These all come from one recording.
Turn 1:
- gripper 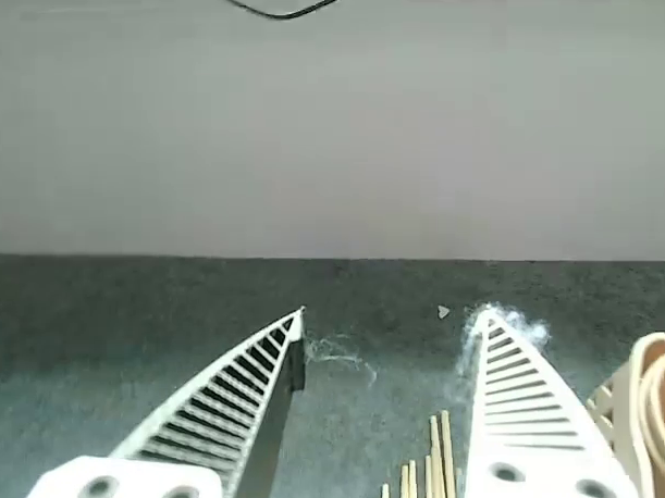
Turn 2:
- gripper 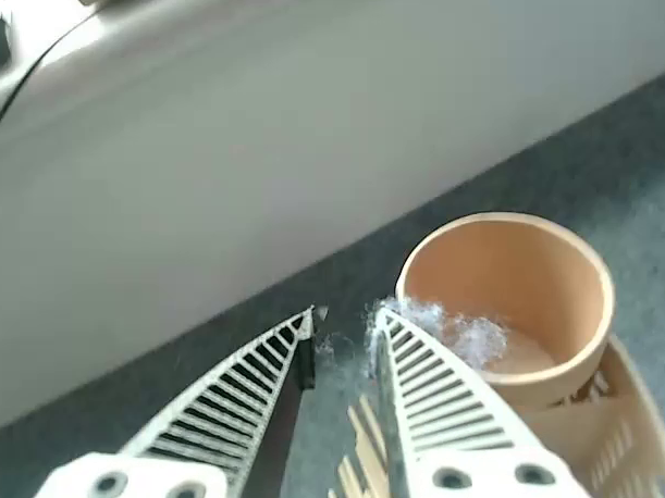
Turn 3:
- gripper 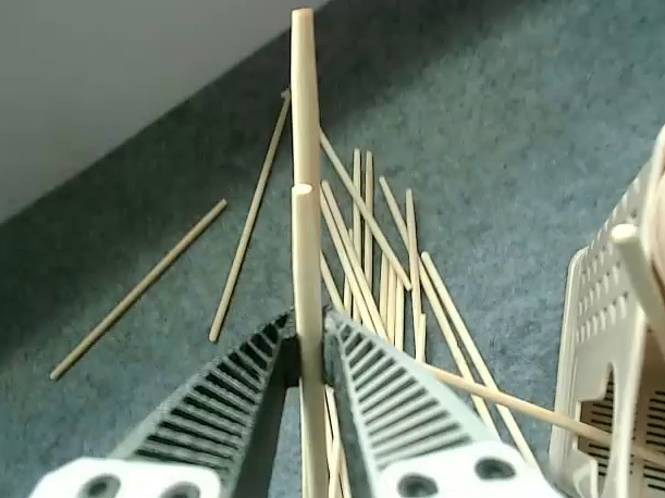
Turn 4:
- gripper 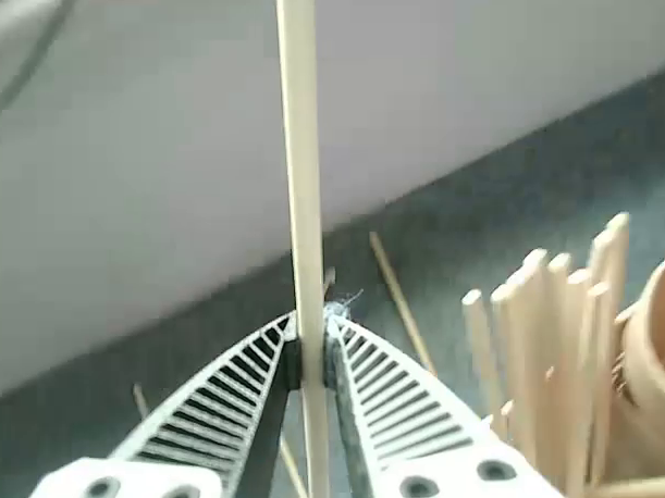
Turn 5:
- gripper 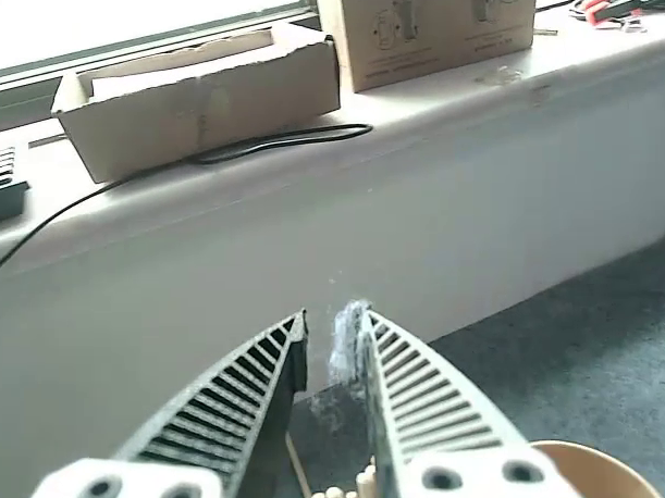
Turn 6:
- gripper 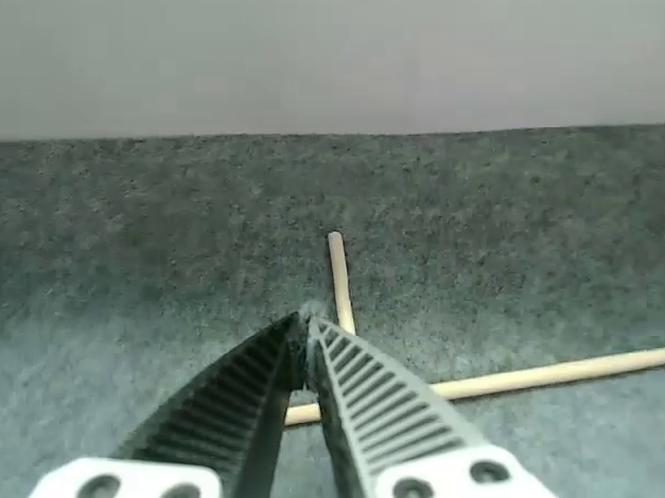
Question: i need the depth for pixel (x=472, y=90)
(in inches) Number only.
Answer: 8.9

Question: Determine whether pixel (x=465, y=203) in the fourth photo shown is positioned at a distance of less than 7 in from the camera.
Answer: No

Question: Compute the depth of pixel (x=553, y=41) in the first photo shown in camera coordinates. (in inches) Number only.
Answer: 13.9

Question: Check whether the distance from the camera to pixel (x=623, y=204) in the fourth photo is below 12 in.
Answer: No

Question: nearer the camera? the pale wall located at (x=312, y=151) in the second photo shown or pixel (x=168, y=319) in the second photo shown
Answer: pale wall located at (x=312, y=151) in the second photo shown

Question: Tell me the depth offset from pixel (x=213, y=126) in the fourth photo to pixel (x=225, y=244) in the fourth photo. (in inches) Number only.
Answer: 4.0

